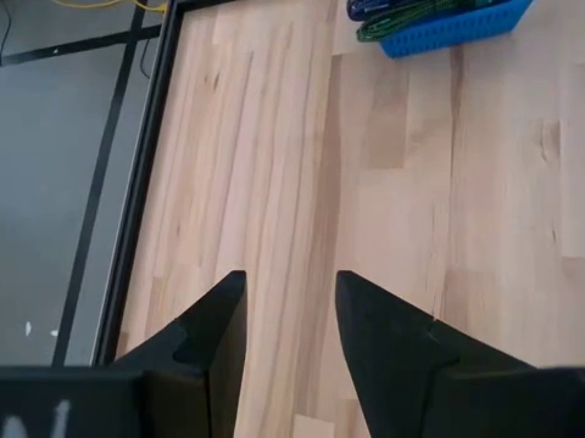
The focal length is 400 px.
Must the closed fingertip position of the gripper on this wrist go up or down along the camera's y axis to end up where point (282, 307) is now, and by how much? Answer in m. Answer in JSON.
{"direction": "down", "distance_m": 0.077}

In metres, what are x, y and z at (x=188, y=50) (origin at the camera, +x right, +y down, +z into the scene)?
(-0.157, -0.253, 0.579)

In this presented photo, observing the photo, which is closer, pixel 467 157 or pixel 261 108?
pixel 467 157

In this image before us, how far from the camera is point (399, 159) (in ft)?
1.428

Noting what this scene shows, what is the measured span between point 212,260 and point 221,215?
0.187 feet

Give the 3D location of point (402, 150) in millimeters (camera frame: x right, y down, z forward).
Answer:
(117, -74, 437)

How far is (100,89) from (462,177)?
6.335 ft

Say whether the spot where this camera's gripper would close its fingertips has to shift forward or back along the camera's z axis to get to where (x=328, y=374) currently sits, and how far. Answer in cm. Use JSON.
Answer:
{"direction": "forward", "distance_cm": 29.2}

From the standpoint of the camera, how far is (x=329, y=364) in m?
0.404

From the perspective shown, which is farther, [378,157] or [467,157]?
[378,157]

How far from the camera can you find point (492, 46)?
434 mm

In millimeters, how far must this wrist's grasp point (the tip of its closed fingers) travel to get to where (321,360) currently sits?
325

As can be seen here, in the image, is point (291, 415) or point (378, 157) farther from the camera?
point (378, 157)

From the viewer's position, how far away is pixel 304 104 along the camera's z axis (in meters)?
0.491

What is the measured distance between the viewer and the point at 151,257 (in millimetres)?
508

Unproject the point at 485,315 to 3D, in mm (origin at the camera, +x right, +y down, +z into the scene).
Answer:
(175, 88, 373)

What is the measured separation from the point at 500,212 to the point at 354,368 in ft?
1.153

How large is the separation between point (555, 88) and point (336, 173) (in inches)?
8.79

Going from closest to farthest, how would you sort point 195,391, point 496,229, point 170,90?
point 195,391 < point 496,229 < point 170,90

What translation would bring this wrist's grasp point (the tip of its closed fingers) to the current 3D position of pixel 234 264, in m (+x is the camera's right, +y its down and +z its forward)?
(-0.070, 0.034, 0.356)

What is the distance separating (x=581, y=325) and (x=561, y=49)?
26.5 cm

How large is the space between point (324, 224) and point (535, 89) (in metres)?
0.246

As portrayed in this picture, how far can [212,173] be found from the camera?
20.02 inches

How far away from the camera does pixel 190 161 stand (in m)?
0.526

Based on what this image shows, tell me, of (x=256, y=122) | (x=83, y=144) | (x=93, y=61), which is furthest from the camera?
(x=93, y=61)

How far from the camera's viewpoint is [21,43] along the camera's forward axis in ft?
7.206

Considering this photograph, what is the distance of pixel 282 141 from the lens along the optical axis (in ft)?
1.598
